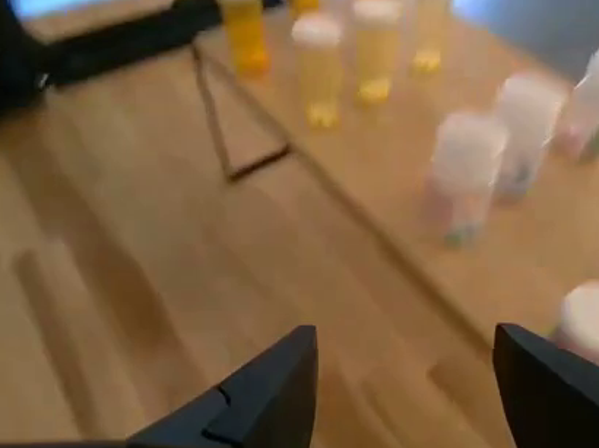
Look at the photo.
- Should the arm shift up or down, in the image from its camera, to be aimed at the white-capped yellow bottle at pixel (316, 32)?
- Up, toward the white-capped yellow bottle at pixel (316, 32).
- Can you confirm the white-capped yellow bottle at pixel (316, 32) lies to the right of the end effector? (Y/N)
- N.
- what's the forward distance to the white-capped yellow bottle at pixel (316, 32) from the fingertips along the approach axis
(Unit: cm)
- Approximately 18.6 centimetres.
